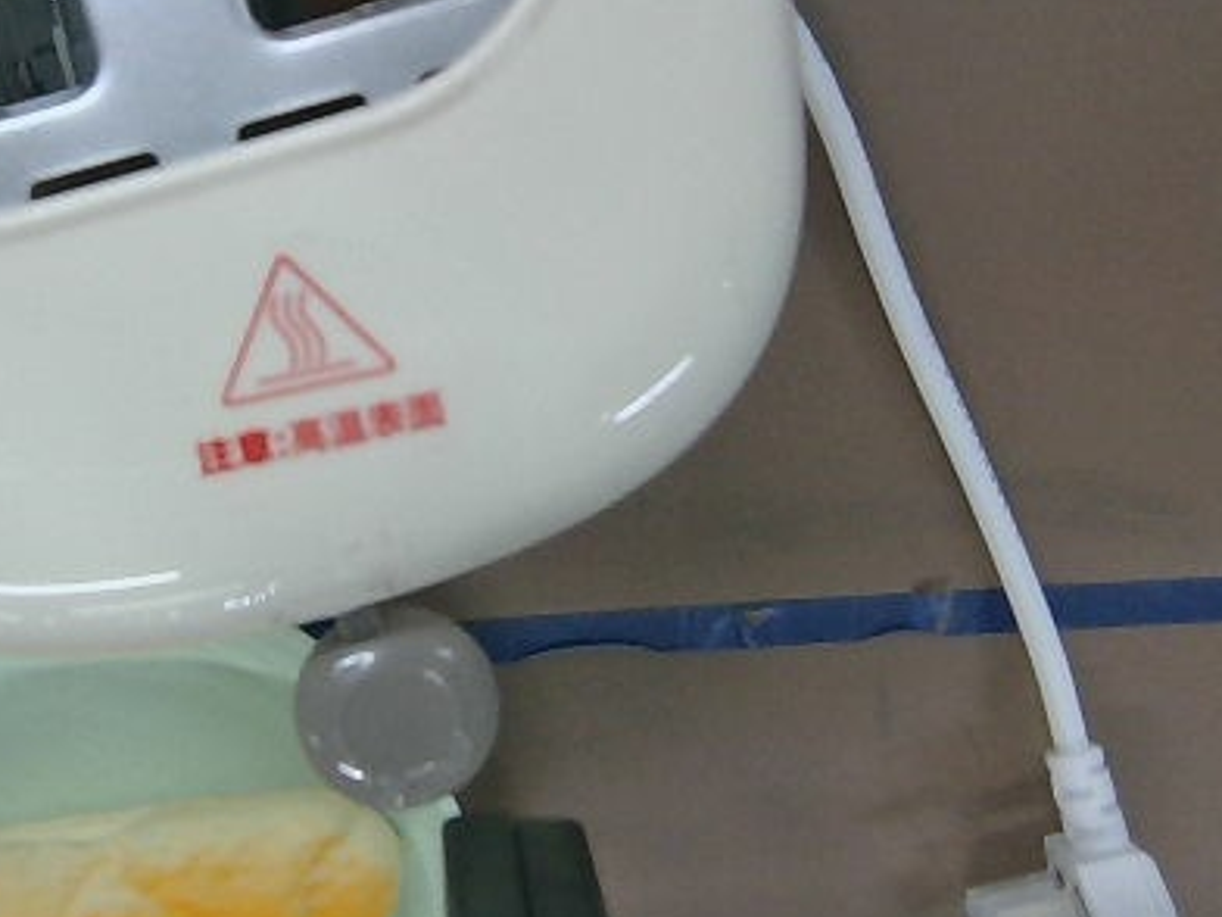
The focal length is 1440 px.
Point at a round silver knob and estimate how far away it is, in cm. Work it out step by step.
Pixel: (391, 718)
Endpoints: (327, 779), (470, 636)
Apparent span = √((470 − 327)² + (779 − 636)²) = 202 px
Actual span ≈ 2.4 cm
Depth = focal length × actual span ÷ apparent span = 1440 × 2.4 ÷ 202 = 17.1 cm
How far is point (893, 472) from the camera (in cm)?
30.7
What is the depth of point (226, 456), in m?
0.146
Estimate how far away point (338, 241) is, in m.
0.144
